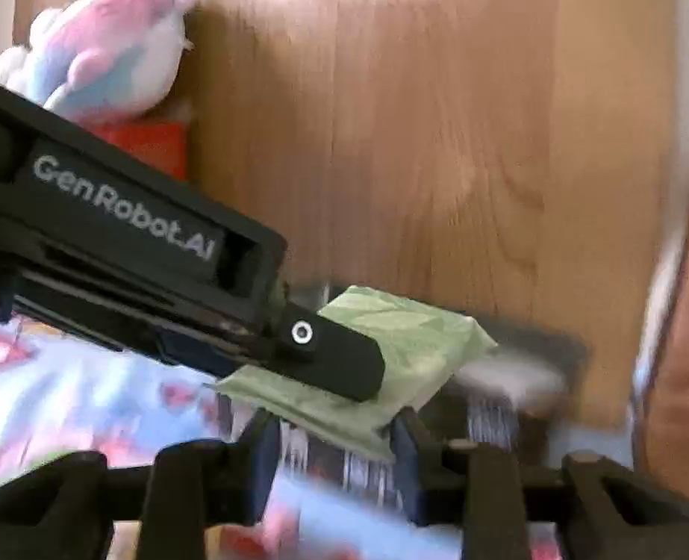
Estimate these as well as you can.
Tell me the distance from the viewpoint to the cardboard sheet @ (422,108). Its depth is about 411 millimetres.
Who is nearer to the camera, point (190,125) or the plush toy @ (101,48)? The plush toy @ (101,48), I think.
which is nearer, point (479,406) or point (107,95) Point (479,406).
Identify whichever of point (522,264) and point (543,432) lies farther from the camera. Point (522,264), it's more distant.
Depth estimate for point (310,156), please. 464 millimetres.
Is point (187,163) more than 270 millimetres from where the picture was taken? Yes.
Could you work out the distance between the plush toy @ (101,48) and the cardboard sheet @ (422,108)? About 260 millimetres apart.
What's the as-the-crow-flies distance from point (187,163) to point (190,125)? Estimated: 38 millimetres.
